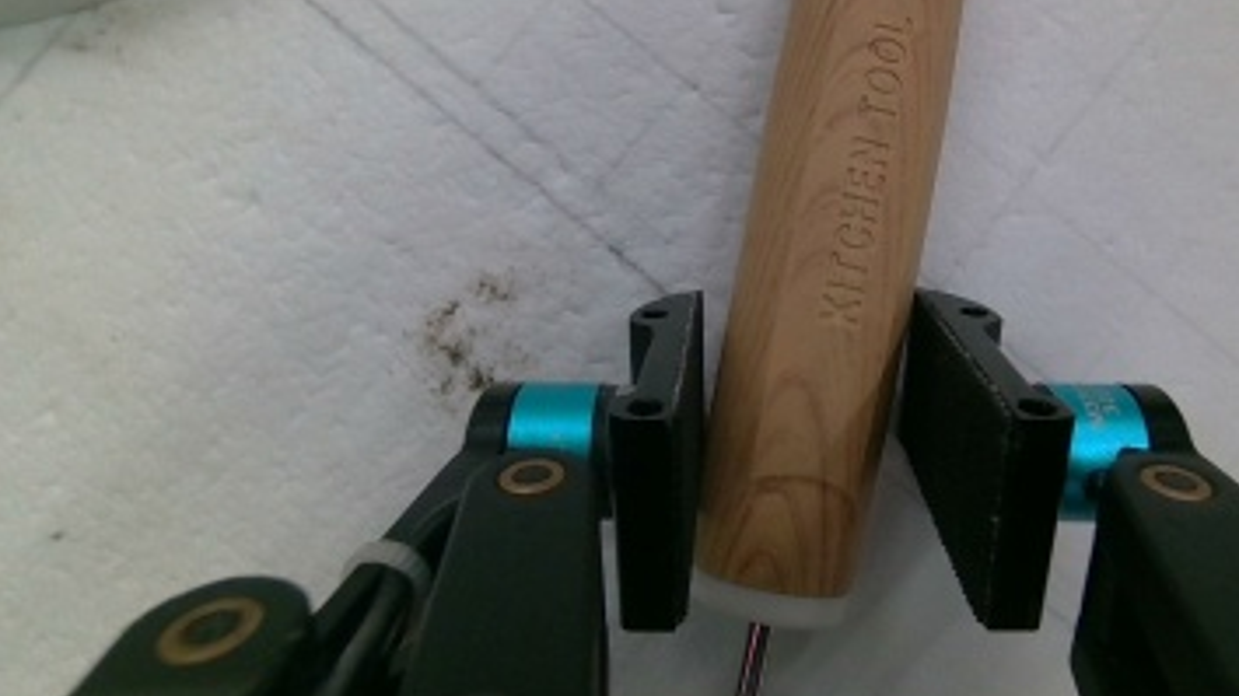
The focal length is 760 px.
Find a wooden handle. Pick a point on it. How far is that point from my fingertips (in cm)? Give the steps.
Where the fingertips would meet: pixel (800, 371), depth ≈ 11.4 cm
Wooden handle: pixel (855, 120), depth ≈ 8.3 cm
Forward = object depth − fingertip depth = 8.3 − 11.4 = -3.1 cm
Right of the fingertips ≈ 0.4 cm
Down from the fingertips ≈ -2.9 cm
Total distance = √(forward² + right² + down²) = √((-3.1)² + 0.4² + (-2.9)²) = 4.3 cm
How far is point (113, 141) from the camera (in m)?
0.11
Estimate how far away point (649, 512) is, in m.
0.07
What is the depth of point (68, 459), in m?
0.11
